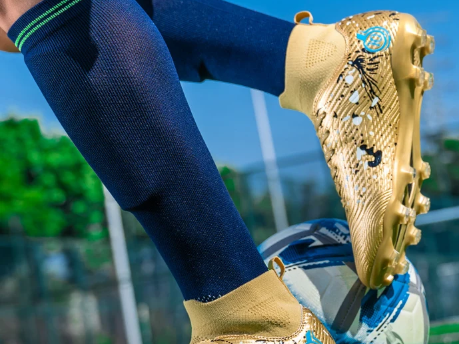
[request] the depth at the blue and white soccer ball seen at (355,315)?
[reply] 1.191 m
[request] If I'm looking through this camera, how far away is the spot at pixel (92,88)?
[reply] 0.947 m
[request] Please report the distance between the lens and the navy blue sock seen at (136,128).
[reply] 0.954 m
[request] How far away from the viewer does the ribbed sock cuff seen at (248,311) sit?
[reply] 1.003 m
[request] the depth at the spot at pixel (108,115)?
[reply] 0.952 m
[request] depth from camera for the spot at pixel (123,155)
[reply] 0.956 m
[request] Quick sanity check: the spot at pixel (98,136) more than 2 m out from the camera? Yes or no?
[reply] no
